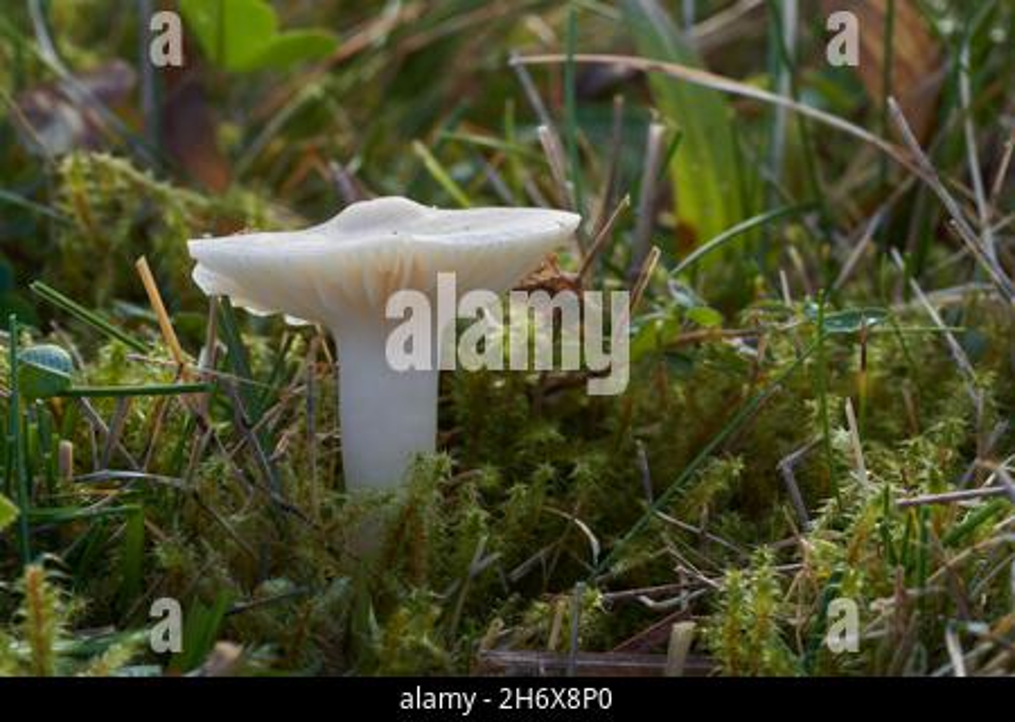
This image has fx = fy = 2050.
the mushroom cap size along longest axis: 1.5 in.
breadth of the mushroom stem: 0.4 in.
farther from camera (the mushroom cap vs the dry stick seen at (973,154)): The dry stick.
